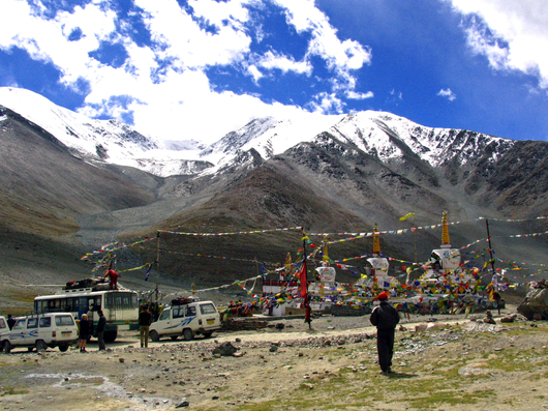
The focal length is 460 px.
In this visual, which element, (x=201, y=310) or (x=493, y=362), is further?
(x=201, y=310)

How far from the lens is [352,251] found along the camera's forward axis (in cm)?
7700

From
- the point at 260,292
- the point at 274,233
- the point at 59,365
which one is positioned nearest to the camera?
the point at 59,365

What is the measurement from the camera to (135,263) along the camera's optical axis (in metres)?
57.2

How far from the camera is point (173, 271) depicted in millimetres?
56903

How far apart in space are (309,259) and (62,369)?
56.7ft

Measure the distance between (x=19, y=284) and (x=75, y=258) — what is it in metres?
13.5

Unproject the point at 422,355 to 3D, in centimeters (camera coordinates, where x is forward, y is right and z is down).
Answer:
(958, 310, 314)

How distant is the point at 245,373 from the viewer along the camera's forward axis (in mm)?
10142

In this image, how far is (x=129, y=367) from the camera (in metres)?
11.7

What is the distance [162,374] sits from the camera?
34.5ft

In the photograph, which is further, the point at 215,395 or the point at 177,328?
the point at 177,328

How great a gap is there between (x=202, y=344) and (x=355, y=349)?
741 centimetres

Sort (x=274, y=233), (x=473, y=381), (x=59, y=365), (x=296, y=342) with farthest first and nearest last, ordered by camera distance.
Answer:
(x=274, y=233) → (x=296, y=342) → (x=59, y=365) → (x=473, y=381)

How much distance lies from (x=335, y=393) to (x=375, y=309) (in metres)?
1.94

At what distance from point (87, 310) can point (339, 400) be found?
17.5 meters

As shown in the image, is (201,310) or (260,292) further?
(260,292)

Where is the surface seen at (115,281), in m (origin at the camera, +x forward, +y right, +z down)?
(21.80, -7.56, 3.61)

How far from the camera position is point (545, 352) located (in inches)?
328

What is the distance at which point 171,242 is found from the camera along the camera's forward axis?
65.7m

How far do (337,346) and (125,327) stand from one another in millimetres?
12471

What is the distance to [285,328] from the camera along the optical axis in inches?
901

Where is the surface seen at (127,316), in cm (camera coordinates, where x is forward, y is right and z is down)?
(2189, -701, 531)
